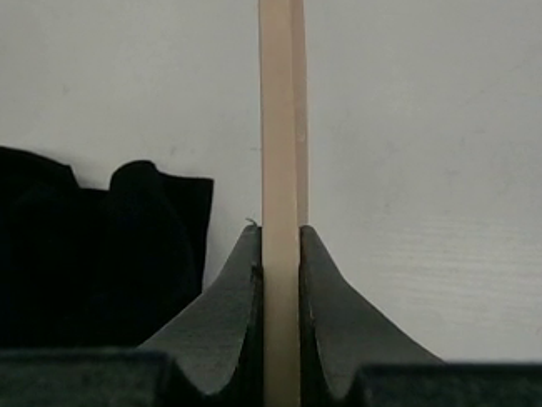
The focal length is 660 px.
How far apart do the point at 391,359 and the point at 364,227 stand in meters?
0.36

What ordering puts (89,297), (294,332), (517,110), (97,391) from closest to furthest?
1. (97,391)
2. (294,332)
3. (89,297)
4. (517,110)

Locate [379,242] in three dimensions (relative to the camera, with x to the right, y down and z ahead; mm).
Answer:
(71, 25, 433)

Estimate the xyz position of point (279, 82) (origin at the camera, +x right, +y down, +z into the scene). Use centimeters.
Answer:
(0.2, -2.4, 12.8)

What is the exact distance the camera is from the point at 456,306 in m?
0.41

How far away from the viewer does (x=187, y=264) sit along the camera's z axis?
0.41 meters

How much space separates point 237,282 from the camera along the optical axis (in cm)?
11.0

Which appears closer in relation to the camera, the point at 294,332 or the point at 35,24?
the point at 294,332

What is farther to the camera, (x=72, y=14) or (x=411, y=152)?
(x=72, y=14)

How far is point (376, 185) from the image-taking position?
443 millimetres

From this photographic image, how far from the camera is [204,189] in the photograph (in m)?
0.46

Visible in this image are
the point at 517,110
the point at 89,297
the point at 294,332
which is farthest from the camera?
the point at 517,110

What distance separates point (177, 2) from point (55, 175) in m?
0.17

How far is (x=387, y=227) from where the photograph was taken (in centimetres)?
43.5

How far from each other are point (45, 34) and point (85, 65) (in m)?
0.05

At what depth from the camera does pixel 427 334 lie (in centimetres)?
41.4

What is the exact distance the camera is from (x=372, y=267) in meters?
0.43

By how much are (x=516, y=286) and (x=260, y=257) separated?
0.33m

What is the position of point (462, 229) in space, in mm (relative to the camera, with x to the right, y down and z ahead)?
(125, 16, 426)

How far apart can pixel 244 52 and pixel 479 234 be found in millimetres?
213

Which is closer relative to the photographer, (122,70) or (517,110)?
(517,110)

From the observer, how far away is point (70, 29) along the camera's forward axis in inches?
20.25

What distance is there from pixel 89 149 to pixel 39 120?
0.163ft
